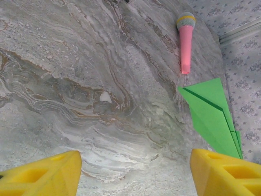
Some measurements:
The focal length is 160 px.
- how much the gripper must go left-right, up-down and front-back for touching the pink microphone-shaped toy seen at (185, 42)? Roughly is fine.
- right by 5 inches, then up by 1 inch, then forward by 15 inches
